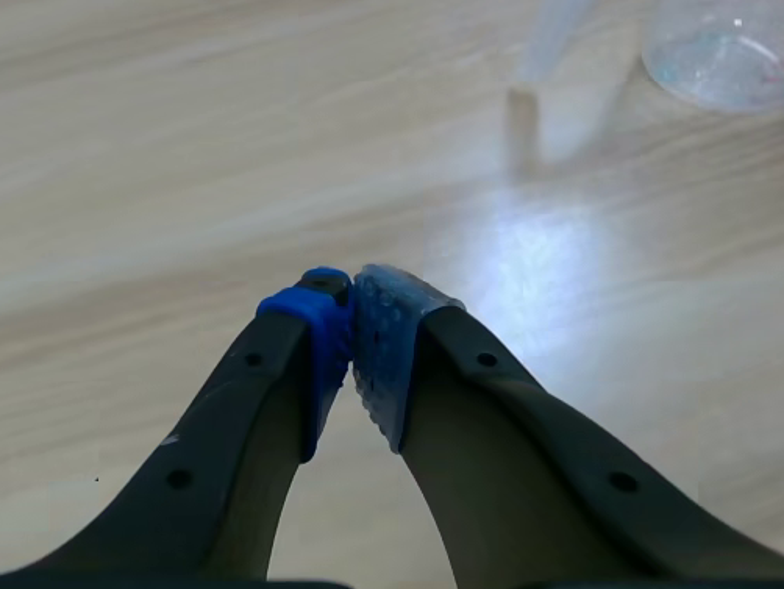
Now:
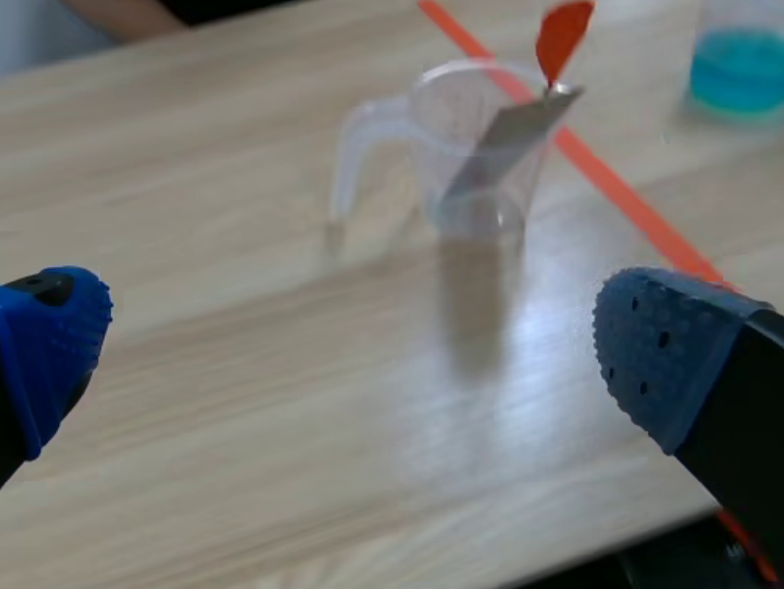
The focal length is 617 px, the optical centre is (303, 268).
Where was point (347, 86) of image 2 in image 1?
out of view
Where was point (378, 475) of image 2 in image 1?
[686, 453]
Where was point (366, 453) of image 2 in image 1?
[656, 419]
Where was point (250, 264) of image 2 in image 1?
[408, 144]
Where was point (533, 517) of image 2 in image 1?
out of view
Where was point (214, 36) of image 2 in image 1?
out of view
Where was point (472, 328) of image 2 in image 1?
[767, 235]
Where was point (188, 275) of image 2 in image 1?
[318, 158]
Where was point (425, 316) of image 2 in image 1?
[690, 216]
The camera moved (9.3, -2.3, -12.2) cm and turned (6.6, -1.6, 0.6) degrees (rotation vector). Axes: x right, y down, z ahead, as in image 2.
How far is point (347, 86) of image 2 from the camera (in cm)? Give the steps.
Match in image 1: out of view, so can't triangulate
Depth by eye ≈ 54.4 cm
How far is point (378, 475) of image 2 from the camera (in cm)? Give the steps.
Match in image 1: (686, 453)
Lens distortion: small
Without the rotation = (686, 453) rotated by (-6.6, 1.6, -0.6) degrees = (730, 533)
Shift in x = 730 − 378 = 352 px
Pixels from centre = 730 − 303 = 427 px
Depth = (focal length × move right − pixels from centre × move ahead) / shift = (617 × 9.3 − 427 × (-12.2)) / 352 = (5738.1 − (-5209.4)) / 352 = 10947.5 / 352 = 31.1 cm
